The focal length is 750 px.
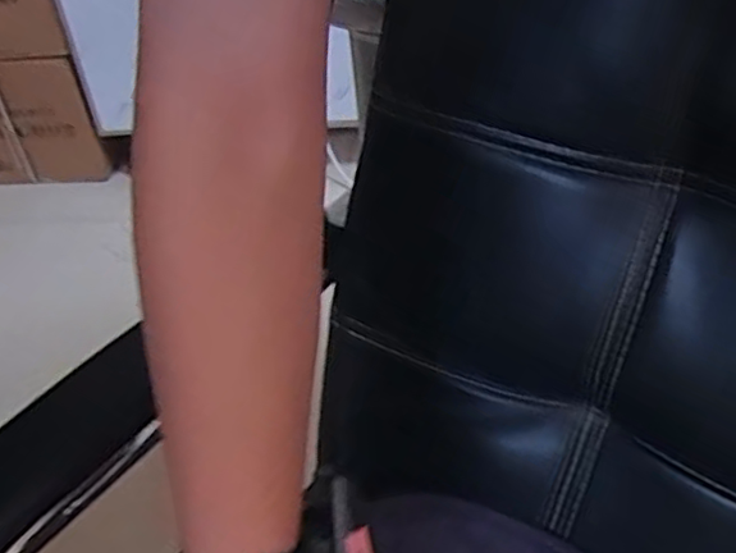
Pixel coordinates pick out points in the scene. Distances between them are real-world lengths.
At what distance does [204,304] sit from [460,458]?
0.798 ft

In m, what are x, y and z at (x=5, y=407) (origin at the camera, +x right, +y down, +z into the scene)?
(-0.744, 0.269, 1.513)

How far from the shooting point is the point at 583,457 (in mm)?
466

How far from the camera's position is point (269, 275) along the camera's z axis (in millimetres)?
304

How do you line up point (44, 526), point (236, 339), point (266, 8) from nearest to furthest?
point (266, 8)
point (236, 339)
point (44, 526)

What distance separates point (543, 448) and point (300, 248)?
0.239 meters

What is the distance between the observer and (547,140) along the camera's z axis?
41.1 cm

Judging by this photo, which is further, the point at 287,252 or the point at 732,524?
the point at 732,524

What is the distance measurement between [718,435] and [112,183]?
155.2 cm

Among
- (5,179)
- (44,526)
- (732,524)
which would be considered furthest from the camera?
(5,179)

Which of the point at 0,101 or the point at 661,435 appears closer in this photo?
the point at 661,435

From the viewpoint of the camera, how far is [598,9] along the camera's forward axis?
40.1 centimetres

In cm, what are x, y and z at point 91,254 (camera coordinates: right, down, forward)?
(-61.4, -5.0, 162.9)

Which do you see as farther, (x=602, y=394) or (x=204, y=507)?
(x=602, y=394)

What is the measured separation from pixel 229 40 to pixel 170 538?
90.2 centimetres

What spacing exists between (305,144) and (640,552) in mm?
319

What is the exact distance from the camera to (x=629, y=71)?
1.293 ft

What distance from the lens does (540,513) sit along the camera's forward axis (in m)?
0.470

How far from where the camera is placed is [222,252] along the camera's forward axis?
0.948 feet

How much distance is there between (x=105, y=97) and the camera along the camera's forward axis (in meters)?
1.532

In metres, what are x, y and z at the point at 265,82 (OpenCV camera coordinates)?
(-0.039, -0.073, 0.277)

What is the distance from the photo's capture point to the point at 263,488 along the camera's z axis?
12.27 inches

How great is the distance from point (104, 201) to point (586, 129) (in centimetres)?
147.5
